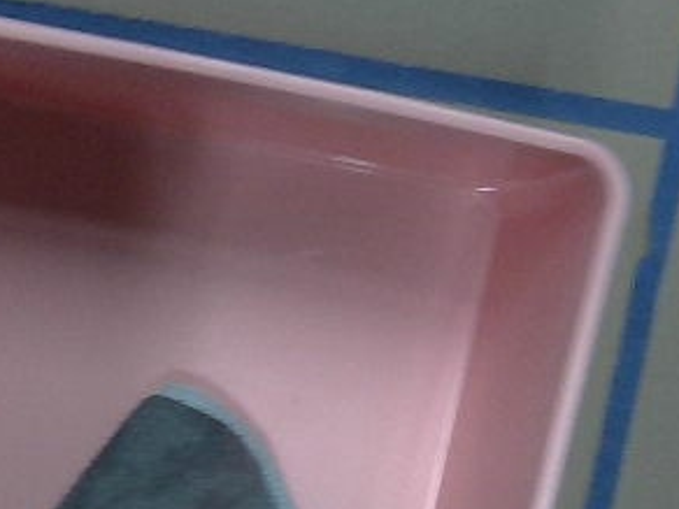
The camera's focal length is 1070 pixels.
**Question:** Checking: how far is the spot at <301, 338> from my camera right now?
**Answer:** 37.0 cm

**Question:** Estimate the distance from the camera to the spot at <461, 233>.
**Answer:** 37.2 cm

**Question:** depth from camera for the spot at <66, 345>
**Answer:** 36.6 cm

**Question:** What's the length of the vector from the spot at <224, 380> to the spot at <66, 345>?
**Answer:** 5.6 cm

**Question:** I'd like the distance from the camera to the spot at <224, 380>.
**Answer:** 36.9 cm

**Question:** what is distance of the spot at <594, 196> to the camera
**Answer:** 27.9 cm

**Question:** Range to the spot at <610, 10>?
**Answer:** 37.5 cm

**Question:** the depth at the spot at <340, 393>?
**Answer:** 37.1 cm

